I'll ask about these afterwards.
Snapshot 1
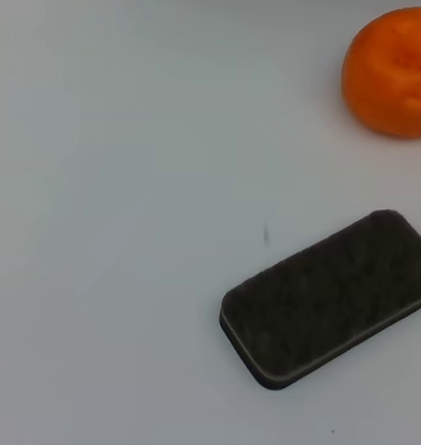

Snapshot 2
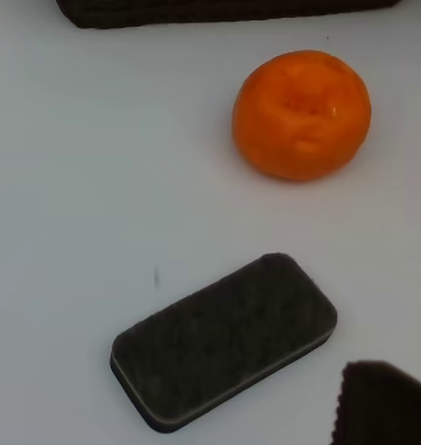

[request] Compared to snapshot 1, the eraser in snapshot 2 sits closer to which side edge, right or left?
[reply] left
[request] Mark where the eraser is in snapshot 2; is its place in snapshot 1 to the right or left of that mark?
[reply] right
